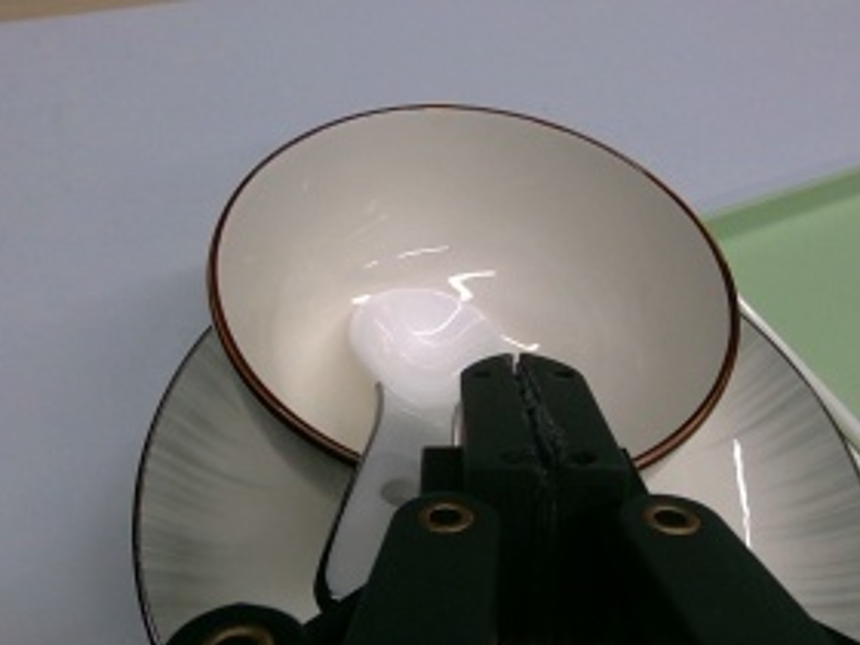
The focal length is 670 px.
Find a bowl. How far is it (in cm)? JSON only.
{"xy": [468, 204], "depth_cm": 18.8}
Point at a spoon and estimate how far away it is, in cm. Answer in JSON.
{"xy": [400, 314], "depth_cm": 18.8}
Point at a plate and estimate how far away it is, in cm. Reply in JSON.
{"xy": [238, 483], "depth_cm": 17.2}
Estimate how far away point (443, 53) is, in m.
0.34
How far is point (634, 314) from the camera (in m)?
0.17
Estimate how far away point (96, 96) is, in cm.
28.9
